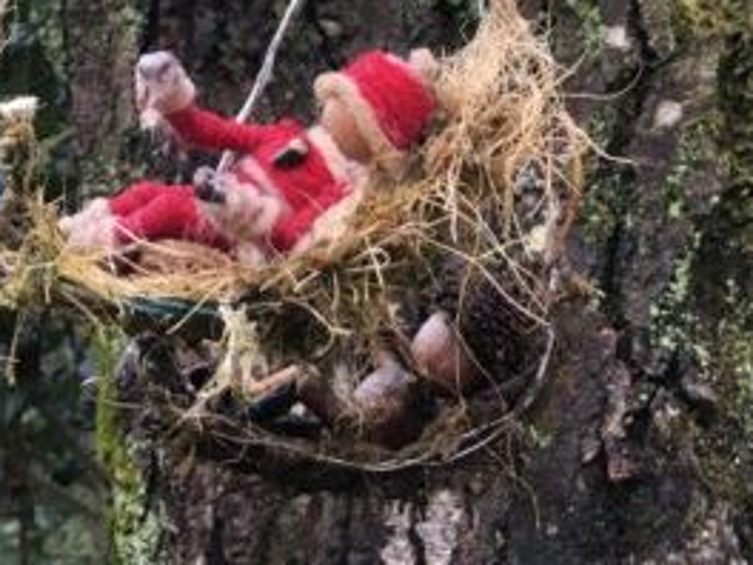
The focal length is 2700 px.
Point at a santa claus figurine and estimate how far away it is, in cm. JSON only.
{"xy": [266, 161], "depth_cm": 65.6}
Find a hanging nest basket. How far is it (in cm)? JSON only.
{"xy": [340, 283], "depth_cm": 62.2}
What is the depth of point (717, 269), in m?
0.751
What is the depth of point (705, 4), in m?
0.770
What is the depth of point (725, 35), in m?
0.770
